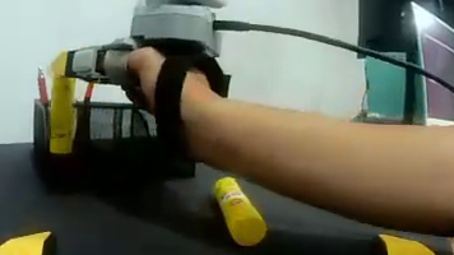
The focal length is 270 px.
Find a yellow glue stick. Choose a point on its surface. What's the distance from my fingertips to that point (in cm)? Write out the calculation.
Where the fingertips would meet: pixel (204, 223), depth ~ 12.4 cm
Yellow glue stick: pixel (245, 221), depth ~ 20.4 cm
Ahead = object depth - fingertip depth = 20.4 - 12.4 = 8.0 cm
Right of the fingertips ~ 3.1 cm
Down from the fingertips ~ 3.1 cm
Total distance = sqrt(ahead**2 + right**2 + down**2) = sqrt(8.0**2 + 3.1**2 + 3.1**2) = 9.1 cm
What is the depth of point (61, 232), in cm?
18.5
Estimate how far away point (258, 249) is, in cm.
20.1
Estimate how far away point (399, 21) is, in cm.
78.9
